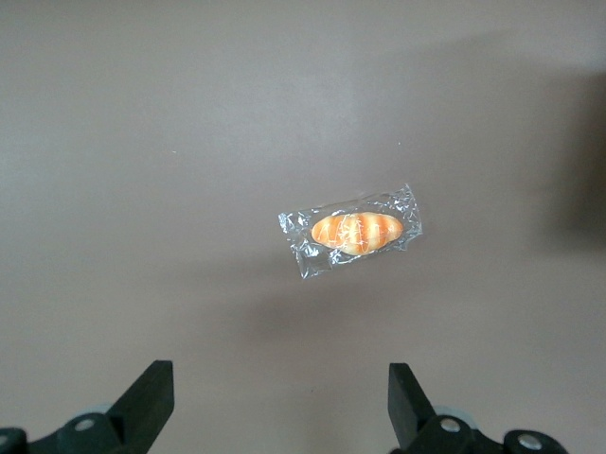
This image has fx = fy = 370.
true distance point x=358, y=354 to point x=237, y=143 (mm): 381
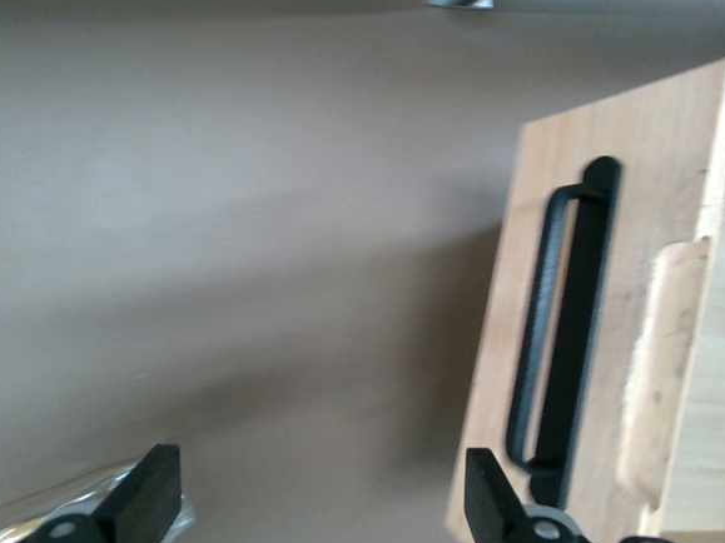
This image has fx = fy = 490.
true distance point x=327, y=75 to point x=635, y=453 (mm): 411
